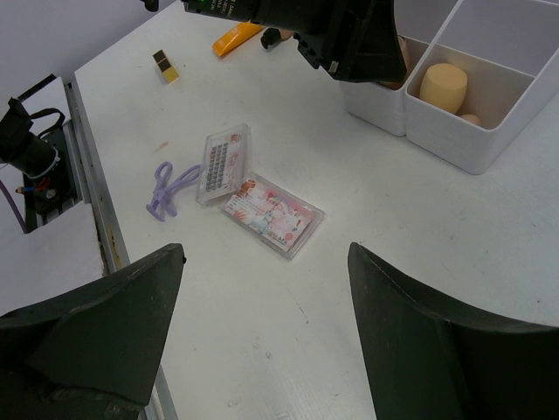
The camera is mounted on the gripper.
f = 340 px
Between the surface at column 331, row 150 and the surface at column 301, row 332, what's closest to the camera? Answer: The surface at column 301, row 332.
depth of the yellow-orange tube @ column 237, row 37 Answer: ~22.8 in.
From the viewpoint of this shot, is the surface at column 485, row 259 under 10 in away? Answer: No.
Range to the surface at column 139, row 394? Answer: ~4.1 in.
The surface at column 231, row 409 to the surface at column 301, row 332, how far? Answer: ~3.7 in.
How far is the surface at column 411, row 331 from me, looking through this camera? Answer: ~3.1 in.
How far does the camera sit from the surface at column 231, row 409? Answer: ~12.3 in.
